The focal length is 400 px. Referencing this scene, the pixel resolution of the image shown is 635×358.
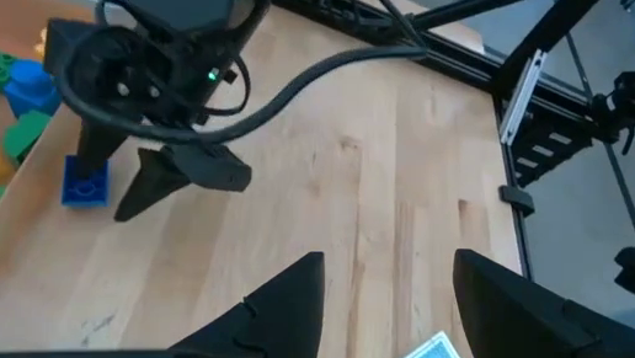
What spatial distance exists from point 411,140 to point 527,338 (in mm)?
495

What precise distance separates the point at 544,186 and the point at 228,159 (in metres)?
2.10

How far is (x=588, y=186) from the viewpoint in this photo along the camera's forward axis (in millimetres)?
2103

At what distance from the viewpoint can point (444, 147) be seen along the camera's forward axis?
561 mm

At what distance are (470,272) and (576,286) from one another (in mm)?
2000

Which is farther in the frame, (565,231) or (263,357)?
(565,231)

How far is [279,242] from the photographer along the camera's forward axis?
1.316ft

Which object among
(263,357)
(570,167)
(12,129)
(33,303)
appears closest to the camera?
(263,357)

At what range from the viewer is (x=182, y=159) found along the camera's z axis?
271 millimetres

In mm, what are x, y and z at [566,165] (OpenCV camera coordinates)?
(1410, -78, 2144)

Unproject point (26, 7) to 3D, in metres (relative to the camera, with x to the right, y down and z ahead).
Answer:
(-0.268, -0.158, 0.395)

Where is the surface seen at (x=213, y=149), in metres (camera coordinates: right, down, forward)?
(-0.071, -0.020, 0.283)

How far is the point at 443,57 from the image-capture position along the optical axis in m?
0.66

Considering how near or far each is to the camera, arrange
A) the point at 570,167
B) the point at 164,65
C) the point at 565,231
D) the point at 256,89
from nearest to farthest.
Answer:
the point at 164,65
the point at 256,89
the point at 565,231
the point at 570,167

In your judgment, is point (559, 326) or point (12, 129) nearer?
point (559, 326)

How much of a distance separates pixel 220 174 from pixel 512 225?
16.43 inches

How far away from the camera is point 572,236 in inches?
72.31

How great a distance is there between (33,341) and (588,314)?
1.172 ft

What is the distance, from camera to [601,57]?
3001 millimetres

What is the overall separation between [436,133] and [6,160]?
0.48 metres

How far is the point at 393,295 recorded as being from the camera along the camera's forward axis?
40.8 centimetres

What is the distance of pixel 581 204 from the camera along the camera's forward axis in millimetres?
1995

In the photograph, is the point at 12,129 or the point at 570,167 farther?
the point at 570,167
